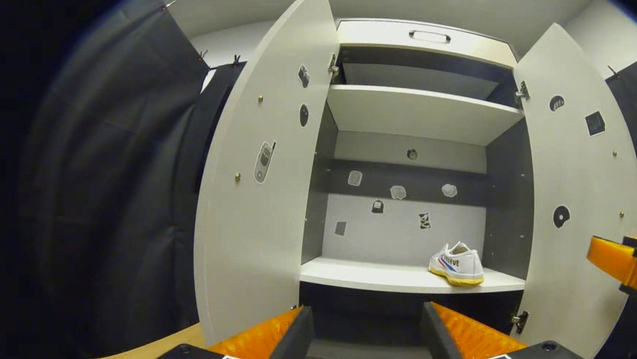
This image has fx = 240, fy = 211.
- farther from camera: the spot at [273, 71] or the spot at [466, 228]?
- The spot at [466, 228].
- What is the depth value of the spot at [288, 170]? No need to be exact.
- 34 cm.
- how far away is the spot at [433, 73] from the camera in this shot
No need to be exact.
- 57 cm.
